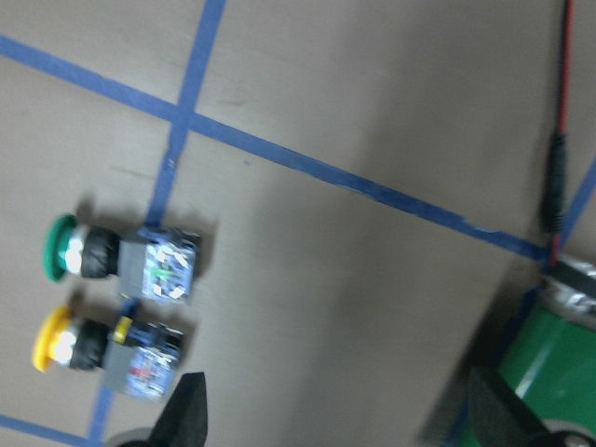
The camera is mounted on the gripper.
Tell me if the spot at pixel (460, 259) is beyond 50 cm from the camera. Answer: no
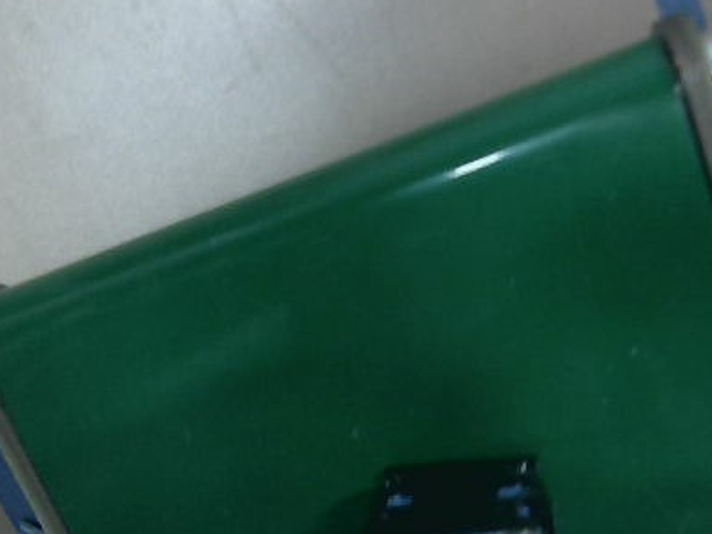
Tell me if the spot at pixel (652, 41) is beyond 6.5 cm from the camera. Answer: yes
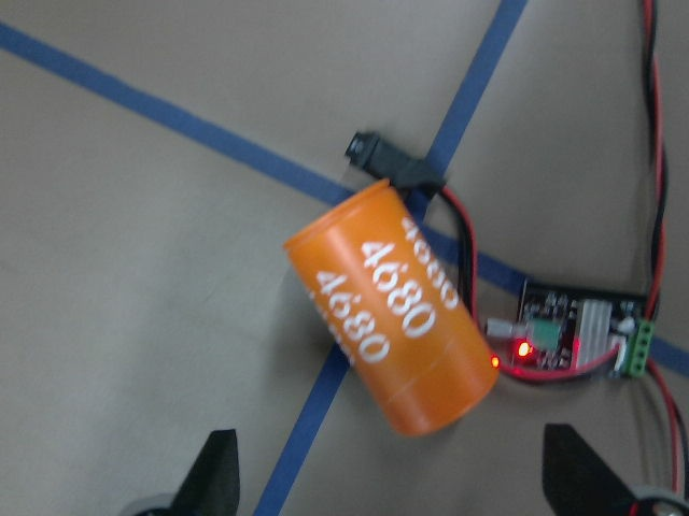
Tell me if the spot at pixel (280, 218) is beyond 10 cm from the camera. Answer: yes
